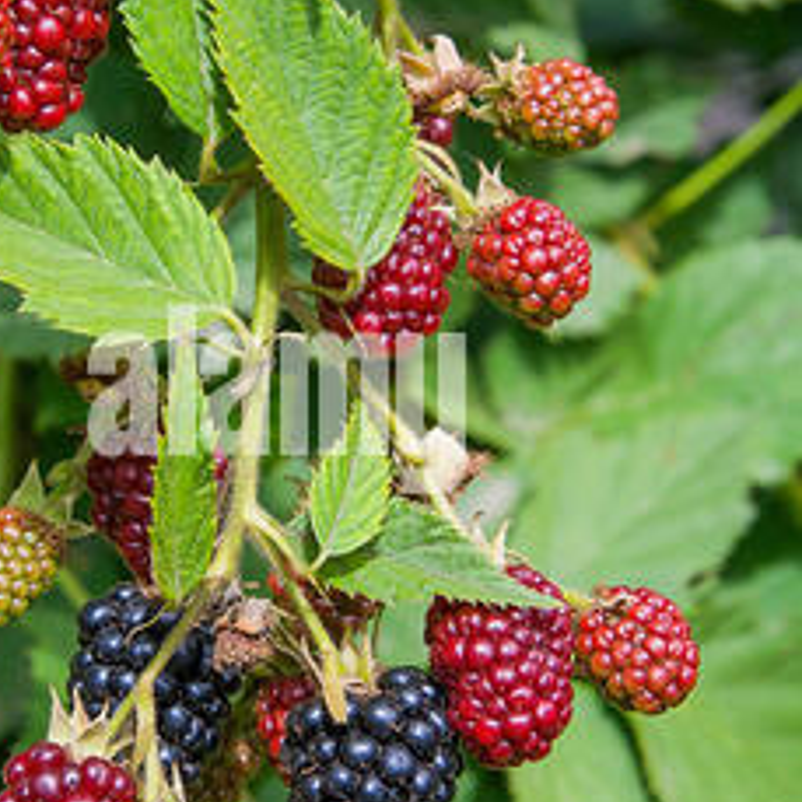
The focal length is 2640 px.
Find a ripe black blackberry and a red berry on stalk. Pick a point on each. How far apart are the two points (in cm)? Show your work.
Ripe black blackberry: pixel (372, 789), depth ≈ 27.5 cm
Red berry on stalk: pixel (506, 674), depth ≈ 28.1 cm
Difference across the image ≈ 1.8 cm
Depth difference = 28.1 − 27.5 = 0.6 cm
Distance = √(difference across the image² + depth difference²) = √(1.8² + 0.6²) = 1.9 cm
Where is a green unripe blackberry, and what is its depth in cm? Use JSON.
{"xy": [5, 565], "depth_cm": 28.9}
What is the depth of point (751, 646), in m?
0.414
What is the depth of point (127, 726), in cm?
28.4
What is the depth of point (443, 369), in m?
0.413
